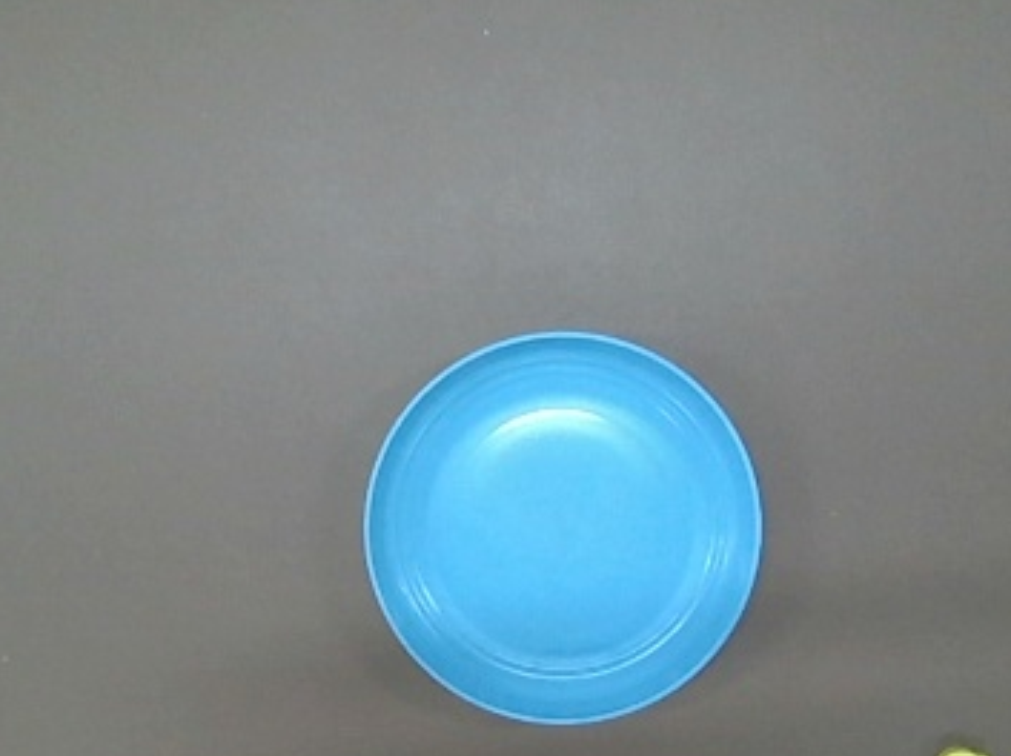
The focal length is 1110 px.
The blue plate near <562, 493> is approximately 19.7 centimeters in width.
